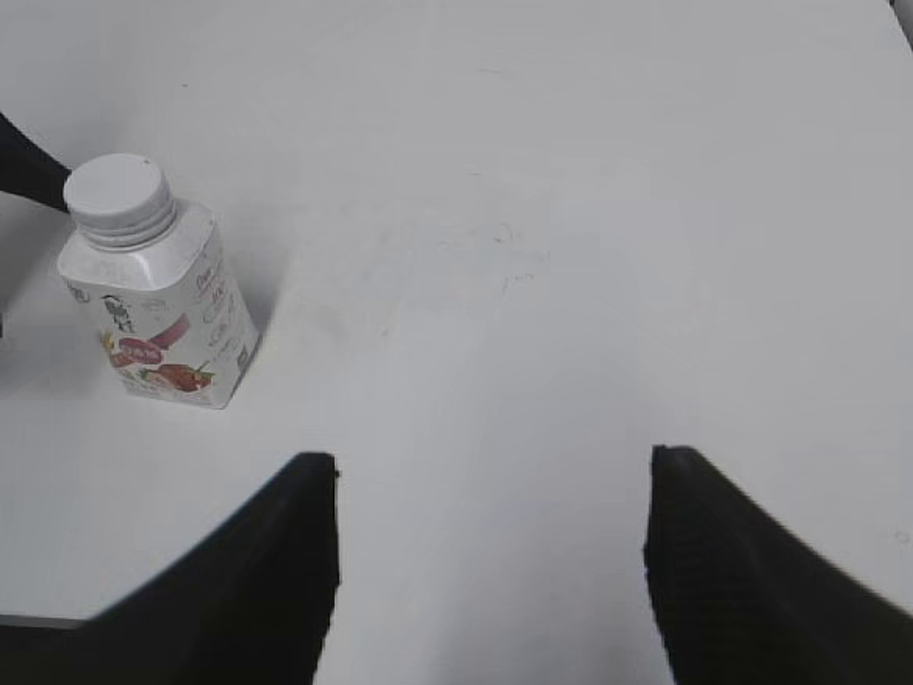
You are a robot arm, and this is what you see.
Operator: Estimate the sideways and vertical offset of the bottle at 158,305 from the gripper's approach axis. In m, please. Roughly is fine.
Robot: 0.14 m left, 0.04 m down
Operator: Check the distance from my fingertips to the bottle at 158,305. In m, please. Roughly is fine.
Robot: roughly 0.25 m
